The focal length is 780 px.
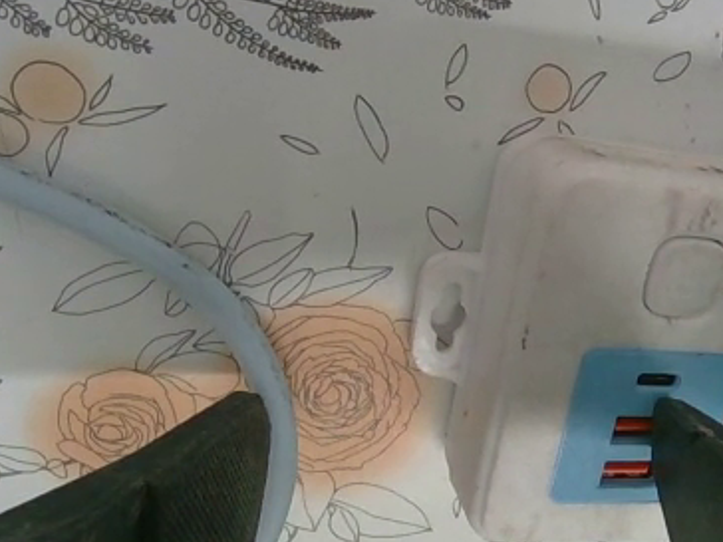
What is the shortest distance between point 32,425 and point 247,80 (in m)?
0.082

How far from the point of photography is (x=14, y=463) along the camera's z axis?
166 mm

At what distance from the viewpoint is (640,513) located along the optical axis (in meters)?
0.151

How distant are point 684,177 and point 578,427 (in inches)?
1.96

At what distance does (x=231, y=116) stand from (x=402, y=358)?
0.198ft

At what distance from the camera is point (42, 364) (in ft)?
0.522

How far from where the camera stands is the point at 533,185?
137mm

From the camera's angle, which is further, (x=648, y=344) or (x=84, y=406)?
(x=84, y=406)

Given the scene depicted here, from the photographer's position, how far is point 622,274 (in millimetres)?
132

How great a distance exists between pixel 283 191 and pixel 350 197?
1.3 cm

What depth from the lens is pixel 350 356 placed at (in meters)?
0.165

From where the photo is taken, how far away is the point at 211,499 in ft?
0.381

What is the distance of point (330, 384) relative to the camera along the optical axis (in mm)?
167

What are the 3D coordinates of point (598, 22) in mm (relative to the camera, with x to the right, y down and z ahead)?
(45, -47, 146)

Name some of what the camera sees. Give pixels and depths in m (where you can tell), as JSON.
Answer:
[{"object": "pale blue cable", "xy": [209, 292]}, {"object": "blue USB panel", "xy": [644, 419], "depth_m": 0.144}]

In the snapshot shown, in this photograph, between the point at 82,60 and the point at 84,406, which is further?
the point at 84,406

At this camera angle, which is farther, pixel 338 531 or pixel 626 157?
pixel 338 531

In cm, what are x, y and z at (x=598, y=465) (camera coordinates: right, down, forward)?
(4.6, 3.8, 14.5)
